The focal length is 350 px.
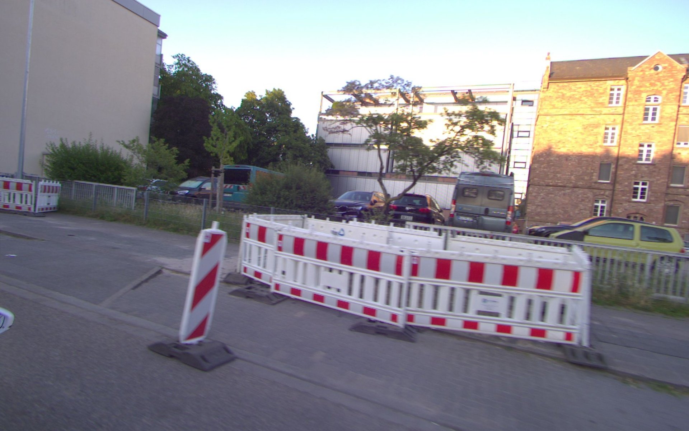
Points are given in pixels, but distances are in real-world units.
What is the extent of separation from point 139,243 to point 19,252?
241 cm

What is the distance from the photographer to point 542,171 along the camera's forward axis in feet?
132

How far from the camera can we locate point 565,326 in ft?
18.6

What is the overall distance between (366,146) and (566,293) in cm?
588

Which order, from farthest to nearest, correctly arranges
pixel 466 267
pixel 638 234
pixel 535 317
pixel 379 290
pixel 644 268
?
pixel 638 234
pixel 644 268
pixel 379 290
pixel 535 317
pixel 466 267

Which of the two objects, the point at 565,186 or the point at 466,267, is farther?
the point at 565,186

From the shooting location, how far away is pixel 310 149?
137 feet

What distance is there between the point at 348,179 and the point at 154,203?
125ft

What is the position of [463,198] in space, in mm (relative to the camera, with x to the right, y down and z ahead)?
(4072, -910, 12314)

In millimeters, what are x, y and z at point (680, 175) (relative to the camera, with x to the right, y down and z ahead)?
(33291, -4705, 35197)

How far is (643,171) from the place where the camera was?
35.9 metres

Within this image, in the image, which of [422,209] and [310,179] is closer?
[310,179]

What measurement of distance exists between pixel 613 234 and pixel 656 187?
3431 centimetres

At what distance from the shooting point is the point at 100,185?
570 inches

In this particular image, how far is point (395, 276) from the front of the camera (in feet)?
14.5

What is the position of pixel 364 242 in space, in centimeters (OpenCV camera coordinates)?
(37, 34, 731)

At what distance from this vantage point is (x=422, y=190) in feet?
150

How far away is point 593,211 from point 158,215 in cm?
4222

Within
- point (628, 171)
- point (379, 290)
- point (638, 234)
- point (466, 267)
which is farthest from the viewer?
point (628, 171)

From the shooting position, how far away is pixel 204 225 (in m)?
11.2

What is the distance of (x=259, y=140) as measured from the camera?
4453 cm

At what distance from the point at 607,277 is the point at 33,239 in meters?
13.3

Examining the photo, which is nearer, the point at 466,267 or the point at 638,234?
the point at 466,267
